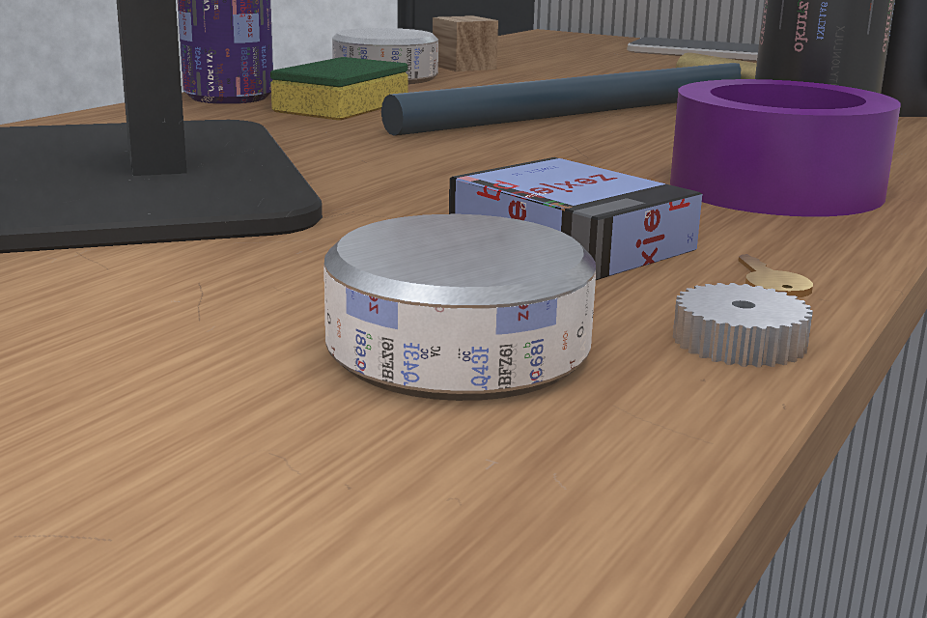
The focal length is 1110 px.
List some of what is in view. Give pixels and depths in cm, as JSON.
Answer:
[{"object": "box", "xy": [587, 209], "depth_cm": 43.1}, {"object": "key", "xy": [774, 278], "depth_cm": 42.7}]

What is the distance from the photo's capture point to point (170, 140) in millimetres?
528

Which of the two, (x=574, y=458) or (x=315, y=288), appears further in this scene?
(x=315, y=288)

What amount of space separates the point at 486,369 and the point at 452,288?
0.084 feet

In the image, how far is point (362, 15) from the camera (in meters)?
3.795

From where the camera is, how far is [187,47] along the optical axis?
760 mm

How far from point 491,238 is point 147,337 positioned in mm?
117

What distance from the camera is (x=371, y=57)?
0.855m

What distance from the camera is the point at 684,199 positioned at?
1.486 feet

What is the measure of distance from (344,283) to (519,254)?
0.056 m

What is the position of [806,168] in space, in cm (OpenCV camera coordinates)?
(16.0, -6.5, 51.7)

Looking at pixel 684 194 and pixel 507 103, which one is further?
pixel 507 103

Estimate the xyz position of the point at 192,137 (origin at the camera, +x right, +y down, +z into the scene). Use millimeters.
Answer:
(-150, -95, 615)

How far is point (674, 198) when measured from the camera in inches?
17.70

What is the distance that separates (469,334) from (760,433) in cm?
8.5

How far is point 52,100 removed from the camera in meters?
3.920

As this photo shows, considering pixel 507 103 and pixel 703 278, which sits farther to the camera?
pixel 507 103

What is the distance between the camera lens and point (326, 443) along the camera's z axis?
296 mm
